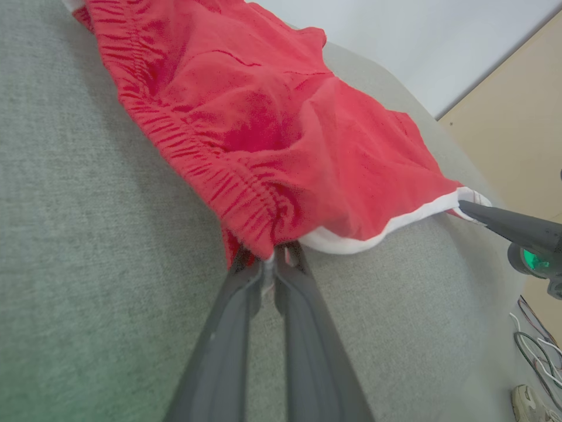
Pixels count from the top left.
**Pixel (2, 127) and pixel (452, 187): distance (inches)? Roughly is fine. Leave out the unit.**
12

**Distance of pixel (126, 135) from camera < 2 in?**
no

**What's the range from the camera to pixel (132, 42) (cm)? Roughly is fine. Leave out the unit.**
15

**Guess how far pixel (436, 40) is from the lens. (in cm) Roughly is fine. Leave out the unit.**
87

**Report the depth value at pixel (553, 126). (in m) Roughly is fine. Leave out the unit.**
1.03

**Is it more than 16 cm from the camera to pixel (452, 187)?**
yes

